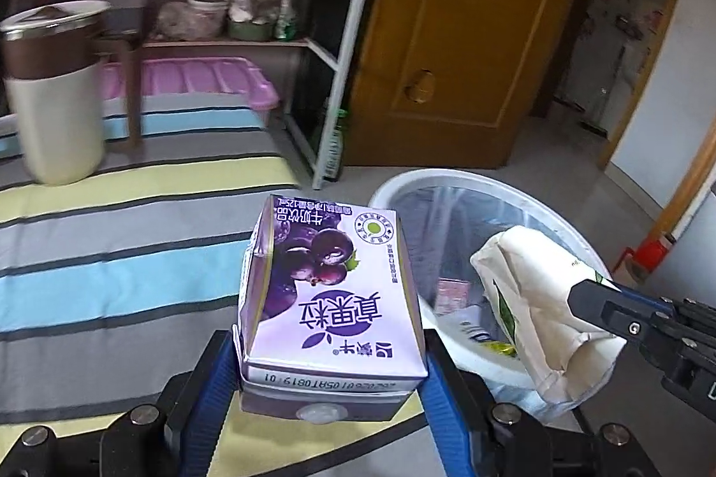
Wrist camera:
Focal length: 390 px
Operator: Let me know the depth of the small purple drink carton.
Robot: 0.101 metres
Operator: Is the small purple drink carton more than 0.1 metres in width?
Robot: no
